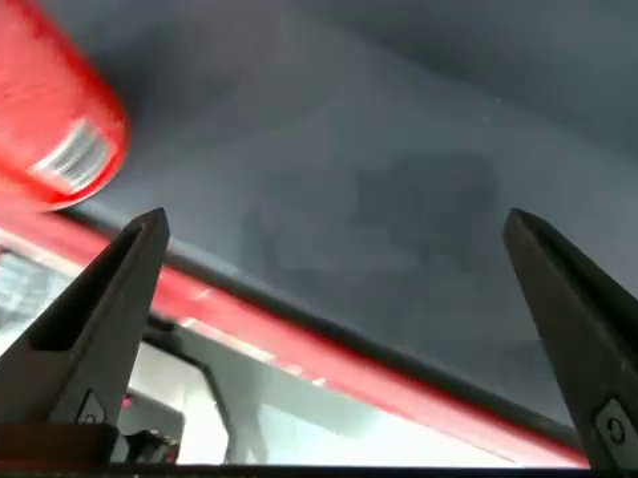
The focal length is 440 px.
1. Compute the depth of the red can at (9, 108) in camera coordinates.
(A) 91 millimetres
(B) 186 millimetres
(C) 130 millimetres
C
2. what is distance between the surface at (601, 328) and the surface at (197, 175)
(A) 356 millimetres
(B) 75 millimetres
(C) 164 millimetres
C
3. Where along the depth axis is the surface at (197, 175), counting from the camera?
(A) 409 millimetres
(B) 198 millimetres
B
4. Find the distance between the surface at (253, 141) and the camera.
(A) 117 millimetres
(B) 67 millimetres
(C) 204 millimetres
C
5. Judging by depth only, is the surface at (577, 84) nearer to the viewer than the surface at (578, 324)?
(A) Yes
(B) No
B
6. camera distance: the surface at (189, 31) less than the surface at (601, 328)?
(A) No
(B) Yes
A
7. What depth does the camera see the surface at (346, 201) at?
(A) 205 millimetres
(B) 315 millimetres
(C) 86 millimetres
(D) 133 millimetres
A
